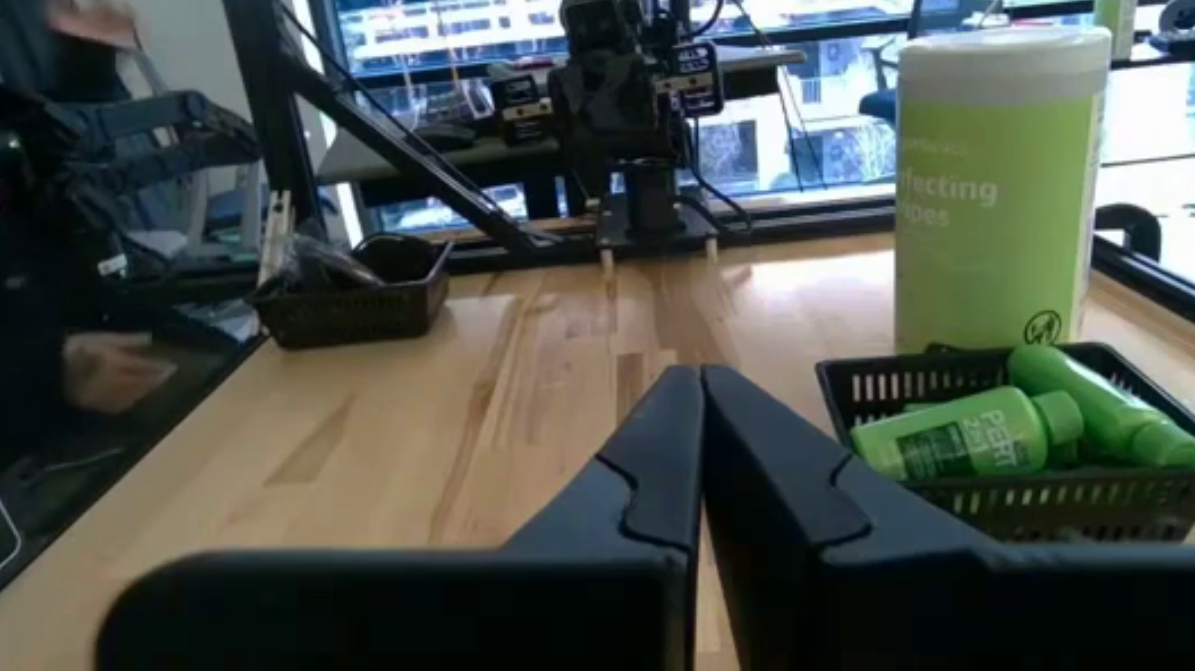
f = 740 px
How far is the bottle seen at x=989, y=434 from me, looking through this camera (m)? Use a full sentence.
The bottle seen at x=989, y=434 has a depth from the camera of 0.315 metres.
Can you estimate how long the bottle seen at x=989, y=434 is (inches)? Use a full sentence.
The real-world length of the bottle seen at x=989, y=434 comes to approximately 3.8 inches.
